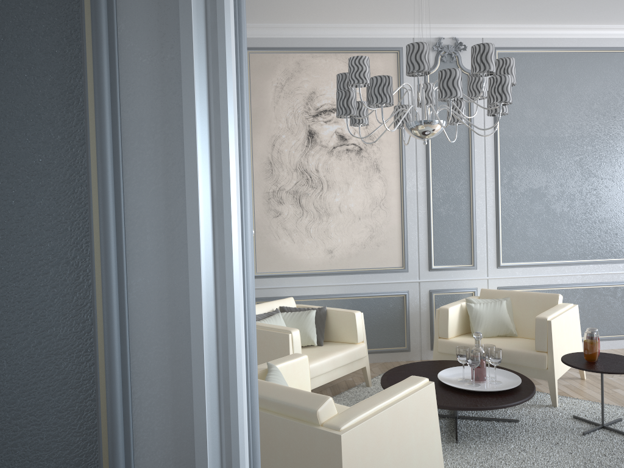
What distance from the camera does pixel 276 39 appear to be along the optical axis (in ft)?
14.2

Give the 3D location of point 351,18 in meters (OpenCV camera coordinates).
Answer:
(0.30, -1.59, 4.17)

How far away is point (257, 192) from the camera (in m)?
4.33

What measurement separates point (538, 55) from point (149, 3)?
453 centimetres

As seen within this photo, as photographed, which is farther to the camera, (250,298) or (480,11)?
(480,11)

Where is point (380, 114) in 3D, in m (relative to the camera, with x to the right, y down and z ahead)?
(0.56, -0.90, 4.42)

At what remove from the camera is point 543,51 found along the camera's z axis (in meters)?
4.53

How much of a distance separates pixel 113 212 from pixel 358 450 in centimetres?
143

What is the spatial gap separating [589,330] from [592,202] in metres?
1.91

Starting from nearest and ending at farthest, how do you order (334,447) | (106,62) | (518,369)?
1. (106,62)
2. (334,447)
3. (518,369)

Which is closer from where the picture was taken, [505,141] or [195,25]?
[195,25]

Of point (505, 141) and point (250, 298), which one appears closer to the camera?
point (250, 298)

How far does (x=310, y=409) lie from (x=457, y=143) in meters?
3.19

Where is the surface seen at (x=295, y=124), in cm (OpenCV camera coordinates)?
(-13, -81, 435)

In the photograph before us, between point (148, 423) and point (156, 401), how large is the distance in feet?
0.10

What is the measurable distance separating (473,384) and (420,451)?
1.08 metres

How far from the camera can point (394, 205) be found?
4446 millimetres

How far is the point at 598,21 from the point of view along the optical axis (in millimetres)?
4400

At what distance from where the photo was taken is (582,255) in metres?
4.61

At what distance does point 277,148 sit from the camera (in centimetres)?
434

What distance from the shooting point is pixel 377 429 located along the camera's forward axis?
192 centimetres

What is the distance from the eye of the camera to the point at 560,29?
4.52m

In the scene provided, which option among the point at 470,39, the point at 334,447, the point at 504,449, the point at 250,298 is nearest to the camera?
the point at 250,298
